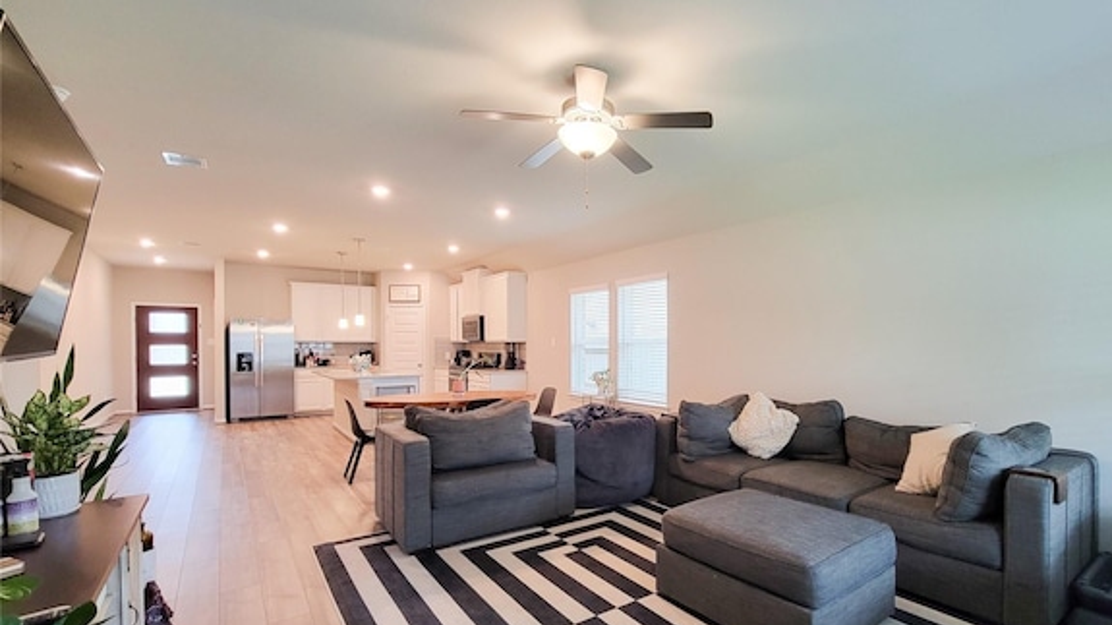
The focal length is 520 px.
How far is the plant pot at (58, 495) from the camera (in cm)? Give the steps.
Edges: (37, 498), (81, 490)
True size ≈ 15.0 cm
Apparent size = sqrt((81 - 37)^2 + (498 - 490)^2) = 45 px
Distance from the camera = focal length * true size / apparent size = 520 * 15.0 / 45 = 173.3 cm
